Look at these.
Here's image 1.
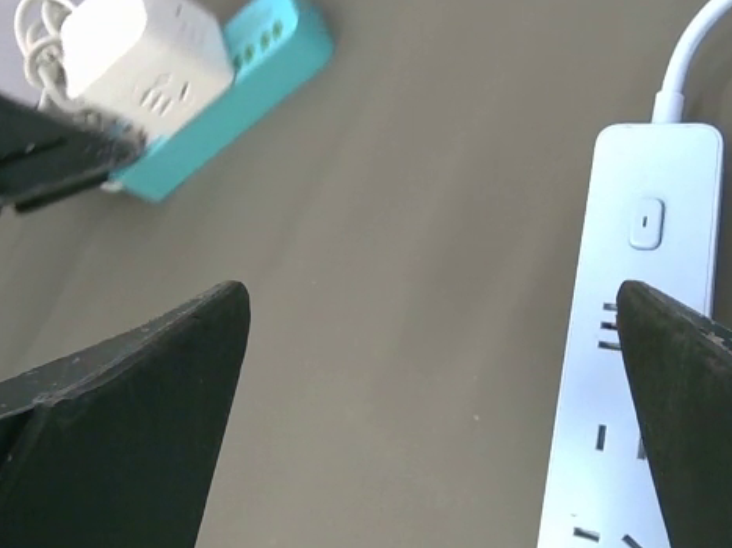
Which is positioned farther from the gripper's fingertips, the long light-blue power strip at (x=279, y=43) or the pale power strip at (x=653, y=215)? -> The long light-blue power strip.
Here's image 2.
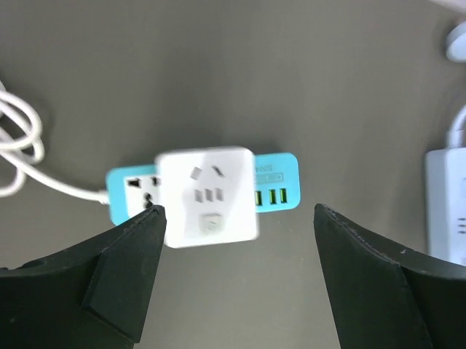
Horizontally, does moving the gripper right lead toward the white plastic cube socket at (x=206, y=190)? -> No.
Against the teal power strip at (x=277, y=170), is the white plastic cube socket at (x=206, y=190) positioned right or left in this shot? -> Left.
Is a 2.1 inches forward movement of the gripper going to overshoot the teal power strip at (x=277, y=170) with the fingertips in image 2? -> No.
